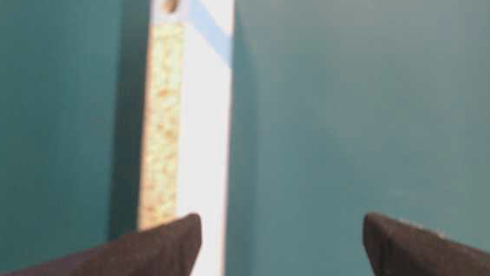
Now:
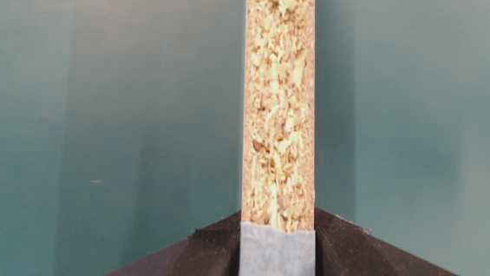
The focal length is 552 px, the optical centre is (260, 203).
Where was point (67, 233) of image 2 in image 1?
[475, 82]
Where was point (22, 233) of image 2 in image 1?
[439, 86]
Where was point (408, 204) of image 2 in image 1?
out of view
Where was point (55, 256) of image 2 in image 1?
[467, 100]
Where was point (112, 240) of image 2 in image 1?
out of view
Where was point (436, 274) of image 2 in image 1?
on the gripper
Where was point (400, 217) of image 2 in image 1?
out of view
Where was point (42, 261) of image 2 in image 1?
[457, 105]
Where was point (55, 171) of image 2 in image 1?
[460, 36]
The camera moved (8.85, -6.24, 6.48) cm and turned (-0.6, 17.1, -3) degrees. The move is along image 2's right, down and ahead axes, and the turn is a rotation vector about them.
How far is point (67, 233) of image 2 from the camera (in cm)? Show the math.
Same point in image 1: (475, 82)
Lens distortion: small
Without the rotation = (475, 82) rotated by (0.6, -17.1, 3) degrees = (306, 91)
Parallax in x = 306 - 67 = 239 px
Pixels from centre = 306 - 260 = 46 px
Depth = (focal length * move right - pixels from centre * move ahead) / parallax = (552 * 8.85 - 46 * 6.48) / 239 = (4885.2 - 298.08) / 239 = 4587.12 / 239 = 19.2 cm
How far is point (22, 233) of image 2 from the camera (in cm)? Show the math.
Same point in image 1: (439, 86)
Lens distortion: small
Without the rotation = (439, 86) rotated by (0.6, -17.1, 3) degrees = (274, 91)
Parallax in x = 274 - 22 = 252 px
Pixels from centre = 274 - 260 = 14 px
Depth = (focal length * move right - pixels from centre * move ahead) / parallax = (552 * 8.85 - 14 * 6.48) / 252 = (4885.2 - 90.72) / 252 = 4794.48 / 252 = 19.0 cm
